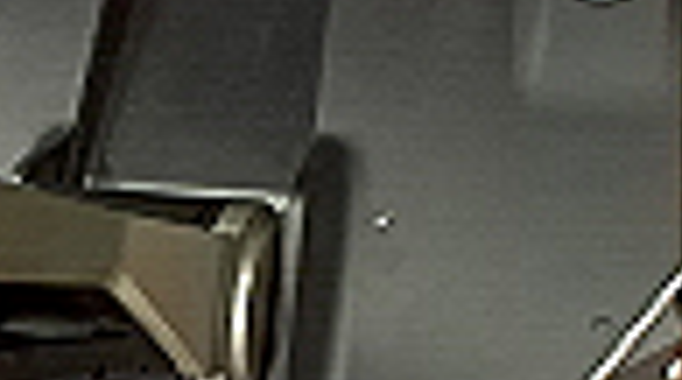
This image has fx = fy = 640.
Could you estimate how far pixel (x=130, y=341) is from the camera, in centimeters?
27.0 centimeters.
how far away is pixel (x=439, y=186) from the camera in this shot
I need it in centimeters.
40.7 centimeters.
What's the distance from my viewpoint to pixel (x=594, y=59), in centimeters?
41.4 centimeters.
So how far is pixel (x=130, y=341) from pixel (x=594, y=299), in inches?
10.1 inches.
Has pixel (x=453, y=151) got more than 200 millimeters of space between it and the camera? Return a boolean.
True
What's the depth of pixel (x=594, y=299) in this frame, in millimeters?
374 millimeters.
